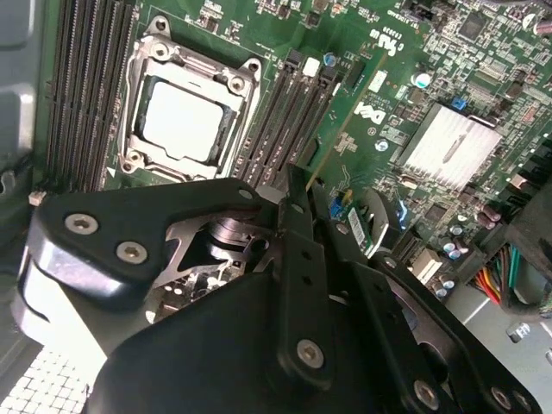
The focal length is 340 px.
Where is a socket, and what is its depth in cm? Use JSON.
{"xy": [185, 121], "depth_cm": 21.0}
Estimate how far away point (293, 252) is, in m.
0.094
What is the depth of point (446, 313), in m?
0.107
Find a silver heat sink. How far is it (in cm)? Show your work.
Position in the image: (444, 142)
Edge pixels: (416, 133), (481, 164)
Apparent size = √((481 − 416)² + (164 − 133)²) = 72 px
True size ≈ 4.6 cm
Depth = focal length × true size / apparent size = 340 × 4.6 / 72 = 21.7 cm
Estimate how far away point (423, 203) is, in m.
0.239
